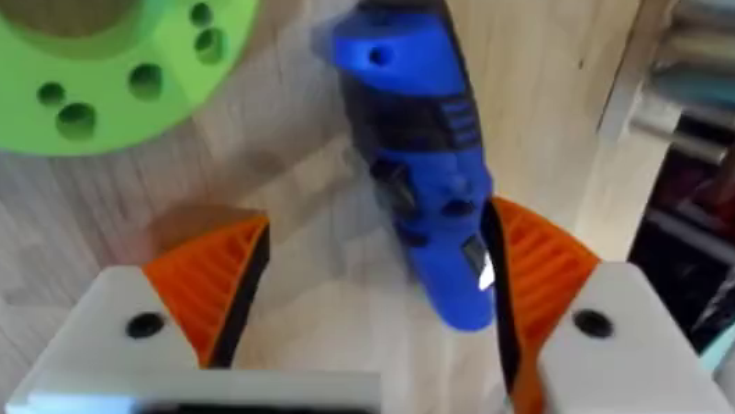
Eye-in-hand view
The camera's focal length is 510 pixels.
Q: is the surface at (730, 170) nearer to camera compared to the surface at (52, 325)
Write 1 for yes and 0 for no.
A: 0
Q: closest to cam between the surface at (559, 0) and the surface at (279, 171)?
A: the surface at (279, 171)
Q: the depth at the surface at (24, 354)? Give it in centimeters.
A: roughly 16.7 centimetres
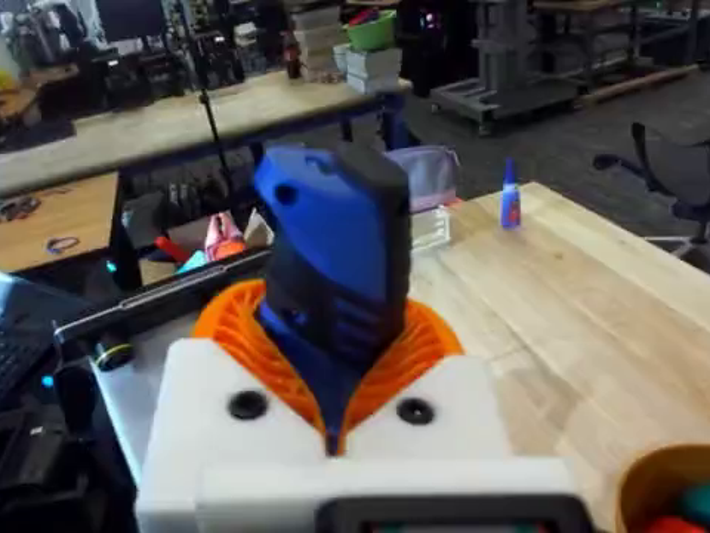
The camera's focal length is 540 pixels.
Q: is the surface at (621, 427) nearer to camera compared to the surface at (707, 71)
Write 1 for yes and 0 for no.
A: 1
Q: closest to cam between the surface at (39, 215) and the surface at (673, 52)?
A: the surface at (39, 215)
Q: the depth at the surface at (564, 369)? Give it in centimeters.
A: roughly 61.4 centimetres
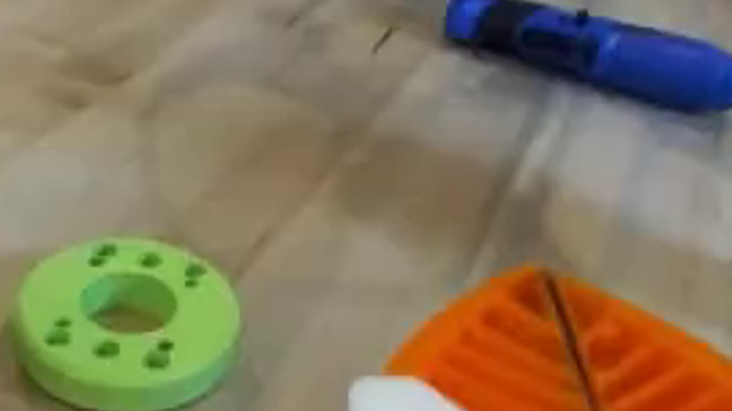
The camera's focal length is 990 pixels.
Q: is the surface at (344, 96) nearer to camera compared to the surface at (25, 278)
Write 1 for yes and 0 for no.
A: 0
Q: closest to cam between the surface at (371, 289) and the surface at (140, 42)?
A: the surface at (371, 289)
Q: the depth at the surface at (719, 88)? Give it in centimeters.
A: roughly 66.0 centimetres
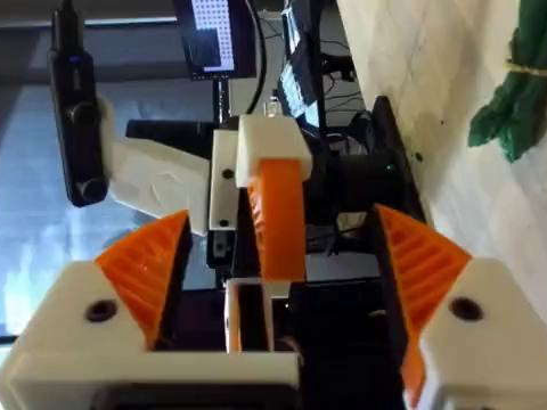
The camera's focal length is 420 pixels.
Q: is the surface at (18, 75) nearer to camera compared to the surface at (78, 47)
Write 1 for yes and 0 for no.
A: 0
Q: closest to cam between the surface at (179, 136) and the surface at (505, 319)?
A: the surface at (505, 319)
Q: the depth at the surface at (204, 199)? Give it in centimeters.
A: roughly 29.9 centimetres
